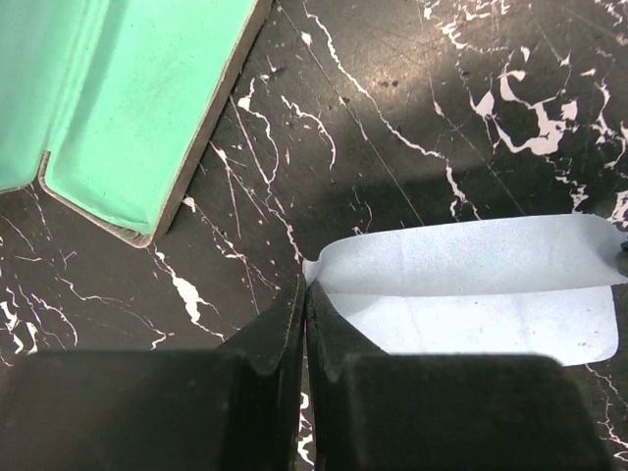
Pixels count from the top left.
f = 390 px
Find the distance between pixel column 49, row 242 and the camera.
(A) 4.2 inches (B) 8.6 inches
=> B
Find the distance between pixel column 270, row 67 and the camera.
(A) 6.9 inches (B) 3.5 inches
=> A
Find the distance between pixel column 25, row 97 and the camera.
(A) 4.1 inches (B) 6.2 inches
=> B
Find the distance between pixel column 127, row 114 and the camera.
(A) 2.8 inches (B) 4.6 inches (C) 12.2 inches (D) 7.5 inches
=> D
